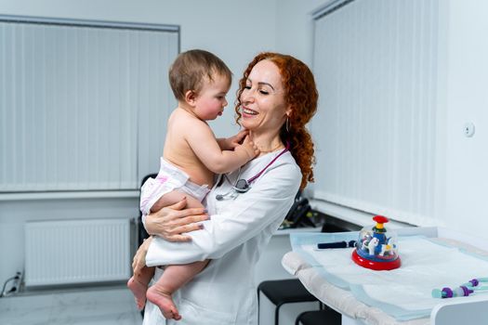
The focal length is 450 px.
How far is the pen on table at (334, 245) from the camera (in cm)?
158.8
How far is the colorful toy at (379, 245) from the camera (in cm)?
144.6
